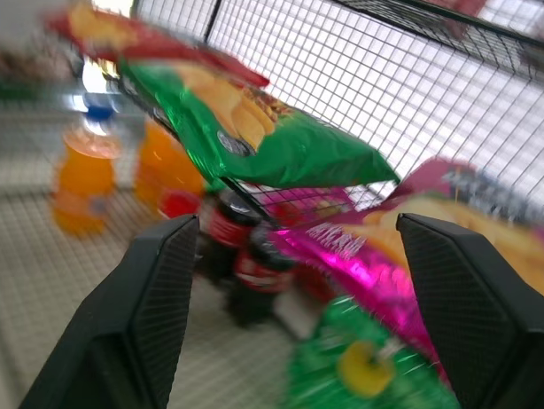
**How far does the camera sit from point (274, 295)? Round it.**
39 cm

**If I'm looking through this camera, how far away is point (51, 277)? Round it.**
36 cm

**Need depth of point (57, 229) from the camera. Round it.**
41 cm

